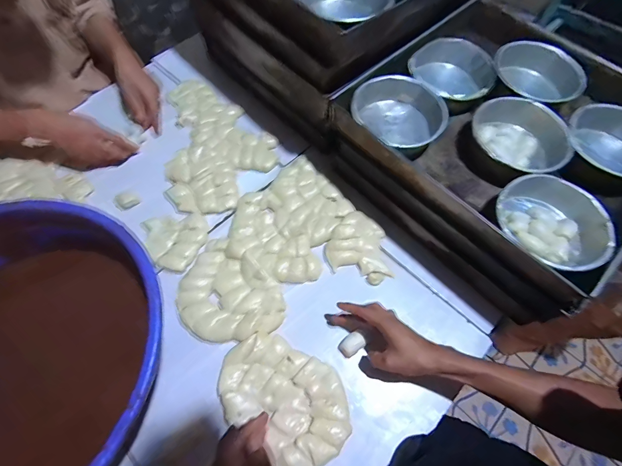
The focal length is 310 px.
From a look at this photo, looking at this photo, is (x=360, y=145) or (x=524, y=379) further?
(x=360, y=145)

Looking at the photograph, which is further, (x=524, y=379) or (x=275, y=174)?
(x=275, y=174)

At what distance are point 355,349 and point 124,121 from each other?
2.279ft

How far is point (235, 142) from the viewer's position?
0.68 meters

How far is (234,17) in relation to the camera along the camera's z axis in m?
0.59

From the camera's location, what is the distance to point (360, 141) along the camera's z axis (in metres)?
0.53

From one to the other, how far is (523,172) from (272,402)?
0.52 m

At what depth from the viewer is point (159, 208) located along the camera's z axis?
28.19 inches

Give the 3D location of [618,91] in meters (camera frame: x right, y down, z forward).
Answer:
(0.562, -0.259, 0.575)

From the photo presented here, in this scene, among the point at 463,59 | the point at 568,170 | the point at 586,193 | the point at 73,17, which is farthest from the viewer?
the point at 73,17

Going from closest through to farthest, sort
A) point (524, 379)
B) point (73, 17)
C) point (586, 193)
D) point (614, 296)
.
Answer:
1. point (524, 379)
2. point (586, 193)
3. point (73, 17)
4. point (614, 296)

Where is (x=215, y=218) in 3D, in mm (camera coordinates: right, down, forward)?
(-185, -28, 611)

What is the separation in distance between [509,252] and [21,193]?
2.840 feet

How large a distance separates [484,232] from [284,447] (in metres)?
0.41

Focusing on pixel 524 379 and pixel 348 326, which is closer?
pixel 524 379

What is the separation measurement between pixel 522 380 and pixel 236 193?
55.0 cm

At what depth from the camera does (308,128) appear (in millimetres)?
661

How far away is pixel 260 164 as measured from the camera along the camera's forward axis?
664 mm

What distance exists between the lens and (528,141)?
1.769 ft

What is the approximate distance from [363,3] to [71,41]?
63.7 cm

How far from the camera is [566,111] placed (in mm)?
597

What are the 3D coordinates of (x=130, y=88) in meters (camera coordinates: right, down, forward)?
(-0.372, -0.299, 0.649)

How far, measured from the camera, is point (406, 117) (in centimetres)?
58.0
